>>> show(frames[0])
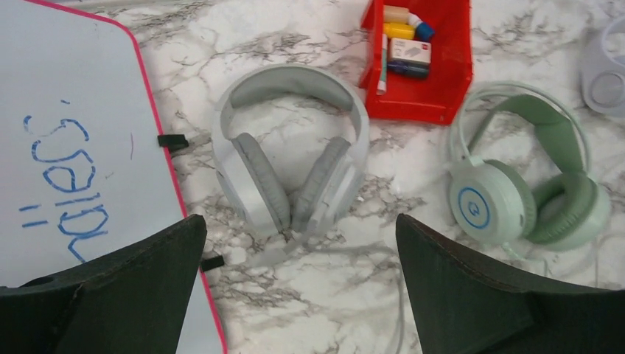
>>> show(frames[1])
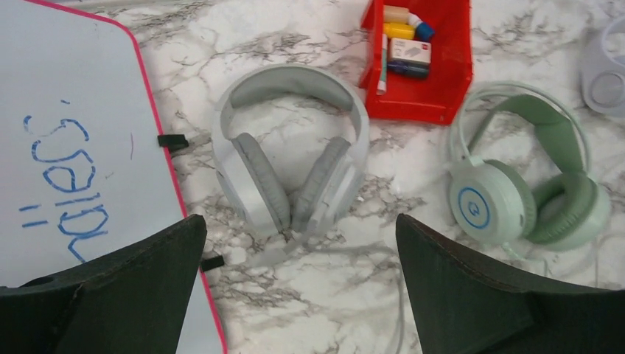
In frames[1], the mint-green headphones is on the right.
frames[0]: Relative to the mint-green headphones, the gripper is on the left.
